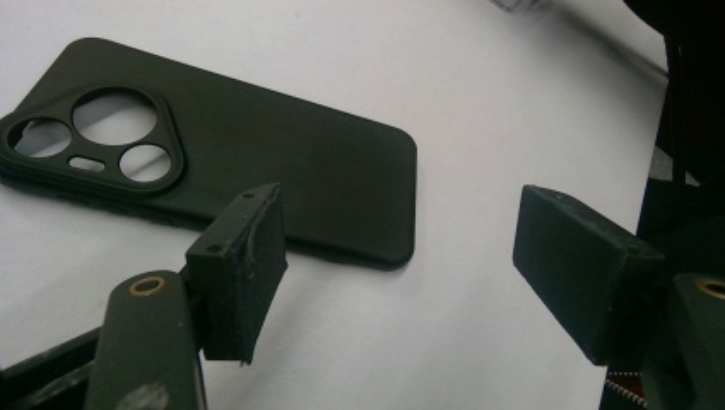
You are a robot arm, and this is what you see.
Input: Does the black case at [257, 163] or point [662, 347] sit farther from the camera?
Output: black case at [257, 163]
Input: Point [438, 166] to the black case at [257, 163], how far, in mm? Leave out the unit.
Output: 98
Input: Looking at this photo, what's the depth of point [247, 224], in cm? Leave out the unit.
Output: 7.9
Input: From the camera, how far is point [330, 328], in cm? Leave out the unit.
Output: 14.4
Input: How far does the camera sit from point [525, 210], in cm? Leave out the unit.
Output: 10.4
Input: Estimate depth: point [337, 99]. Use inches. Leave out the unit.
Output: 8.0
